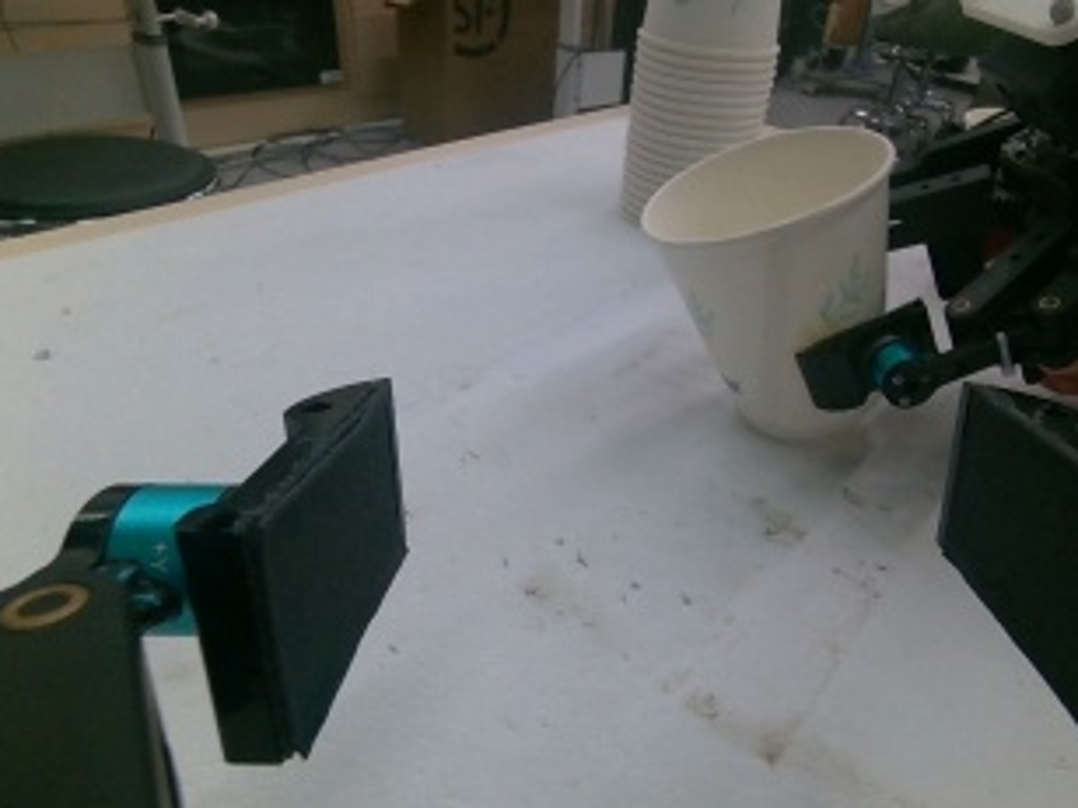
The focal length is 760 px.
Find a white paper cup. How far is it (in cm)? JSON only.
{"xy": [792, 222], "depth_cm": 20.7}
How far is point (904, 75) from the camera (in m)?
3.12
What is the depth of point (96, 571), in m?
0.07
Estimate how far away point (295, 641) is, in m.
0.07
